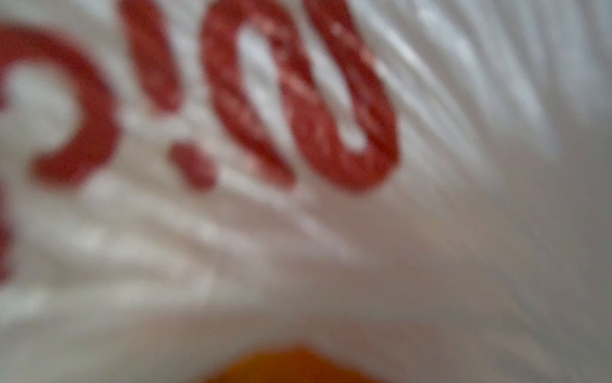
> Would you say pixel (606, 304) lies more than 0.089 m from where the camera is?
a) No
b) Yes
b)
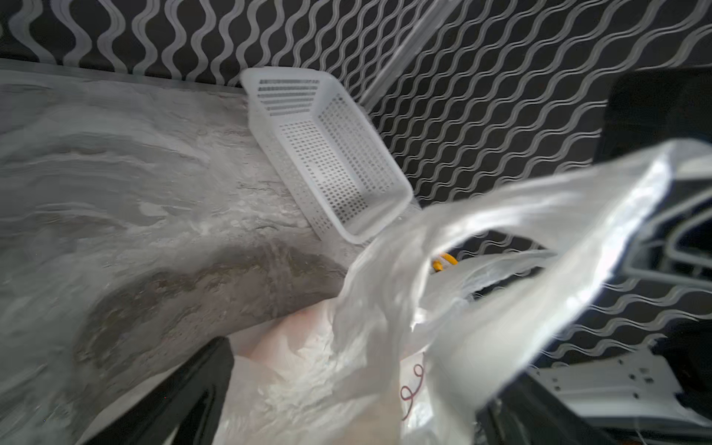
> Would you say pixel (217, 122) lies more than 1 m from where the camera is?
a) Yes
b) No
b)
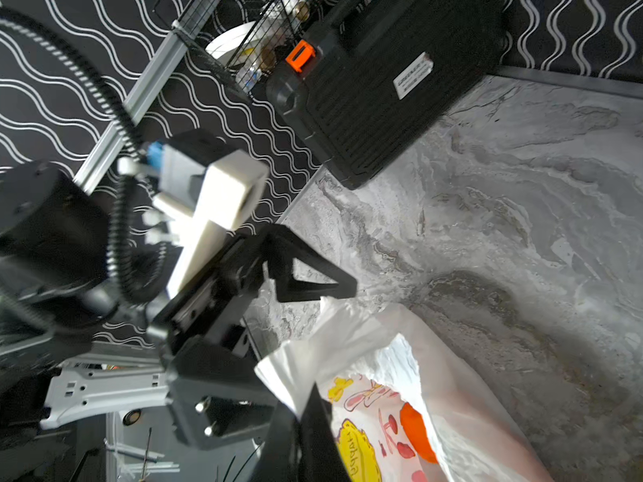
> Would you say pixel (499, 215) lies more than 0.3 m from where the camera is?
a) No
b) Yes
b)
